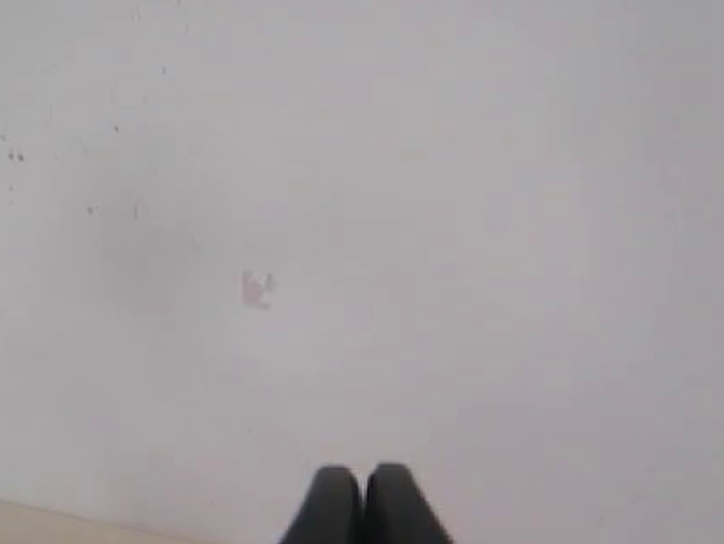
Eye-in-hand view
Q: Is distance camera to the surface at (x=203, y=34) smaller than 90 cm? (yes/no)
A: yes
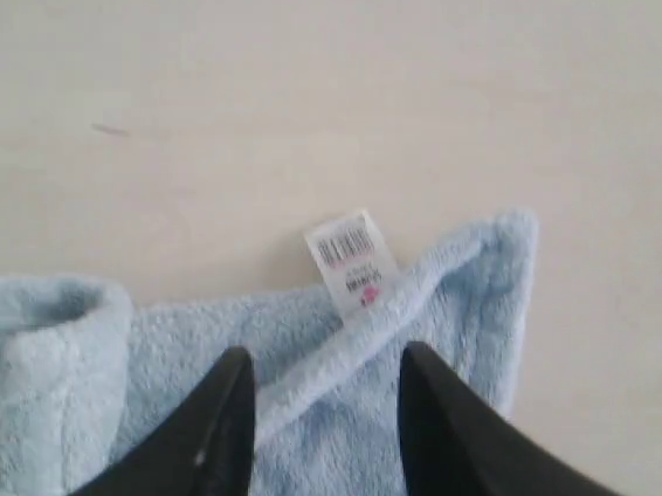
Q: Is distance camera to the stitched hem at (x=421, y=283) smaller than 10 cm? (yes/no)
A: no
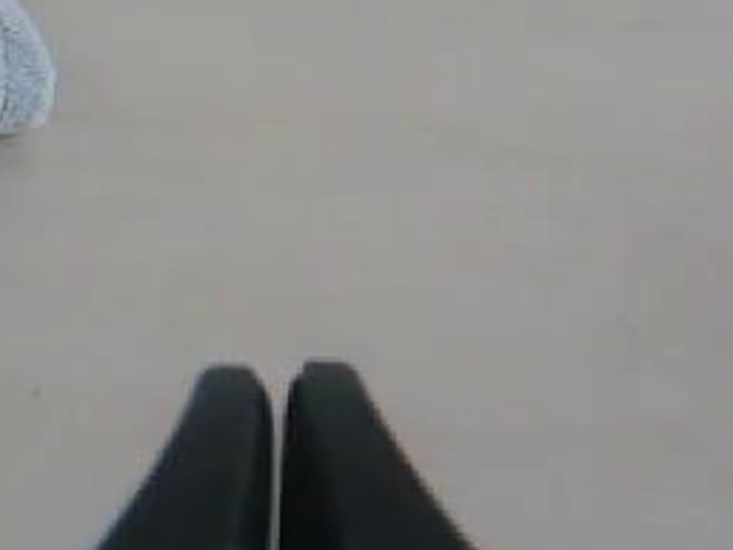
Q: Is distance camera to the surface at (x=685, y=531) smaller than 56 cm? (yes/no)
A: yes
